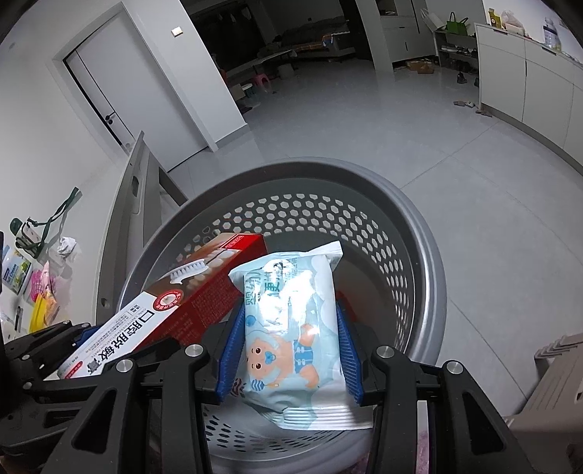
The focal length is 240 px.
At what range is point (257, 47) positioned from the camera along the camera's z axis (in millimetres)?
4947

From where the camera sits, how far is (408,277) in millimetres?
137

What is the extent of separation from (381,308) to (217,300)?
164 millimetres

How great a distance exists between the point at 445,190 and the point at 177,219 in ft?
3.972

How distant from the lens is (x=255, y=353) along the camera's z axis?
0.315ft

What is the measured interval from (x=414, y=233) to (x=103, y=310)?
0.265m

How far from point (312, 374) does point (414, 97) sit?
2.467m

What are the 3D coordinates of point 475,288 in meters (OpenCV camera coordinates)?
(0.702, 0.183, 0.689)

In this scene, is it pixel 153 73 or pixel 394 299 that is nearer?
pixel 394 299

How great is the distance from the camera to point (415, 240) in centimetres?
12.1

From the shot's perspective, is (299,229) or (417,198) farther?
(417,198)

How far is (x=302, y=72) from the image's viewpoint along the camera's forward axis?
3451 mm

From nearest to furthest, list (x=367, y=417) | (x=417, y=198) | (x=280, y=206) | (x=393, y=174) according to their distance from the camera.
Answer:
1. (x=367, y=417)
2. (x=280, y=206)
3. (x=417, y=198)
4. (x=393, y=174)

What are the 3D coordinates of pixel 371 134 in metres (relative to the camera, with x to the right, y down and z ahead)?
(0.561, -0.722, 1.500)

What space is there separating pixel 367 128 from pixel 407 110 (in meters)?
0.476

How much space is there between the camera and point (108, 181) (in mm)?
443

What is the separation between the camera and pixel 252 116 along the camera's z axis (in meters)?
2.519

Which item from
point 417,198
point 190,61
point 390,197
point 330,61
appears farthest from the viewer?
point 330,61

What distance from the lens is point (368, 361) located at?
0.071 metres

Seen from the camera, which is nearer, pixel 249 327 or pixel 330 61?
pixel 249 327

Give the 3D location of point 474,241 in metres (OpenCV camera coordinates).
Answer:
(0.782, 0.004, 0.801)

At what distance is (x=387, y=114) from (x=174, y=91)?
1.985 m

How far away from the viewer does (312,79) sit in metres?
2.897
